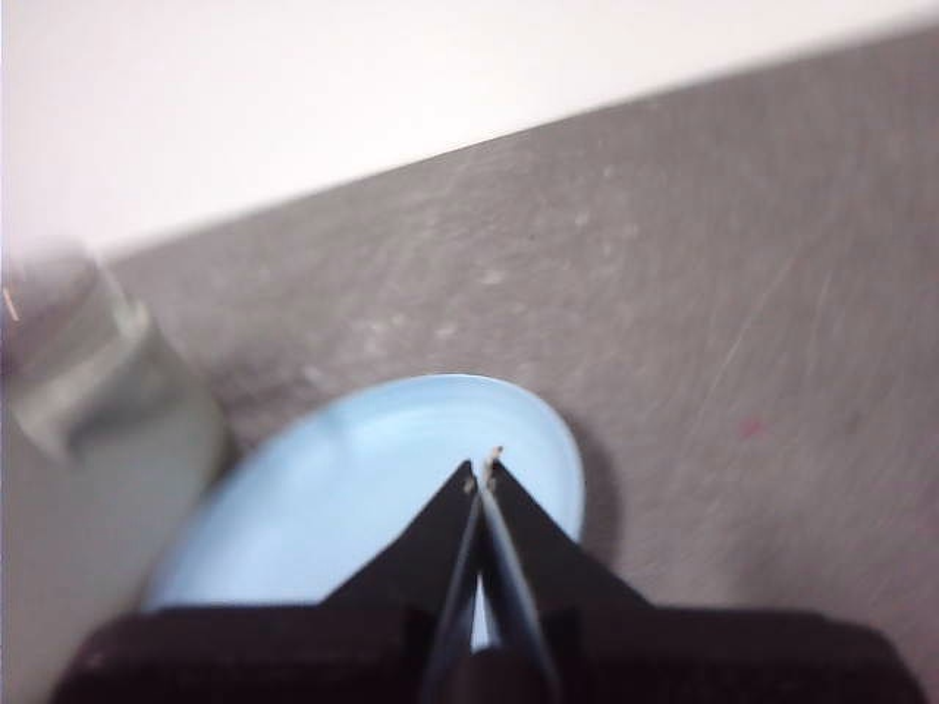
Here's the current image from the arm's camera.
For a straight-on approach to the blue plate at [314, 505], what lateral and vertical repositioning does the gripper need first (cm)? Return JSON. Count right and down as positive.
Answer: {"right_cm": -8.5, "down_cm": 12.5}
Moving forward 30 cm along where it's aimed, does the hand stay short of the blue plate? Return JSON.
Answer: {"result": false}
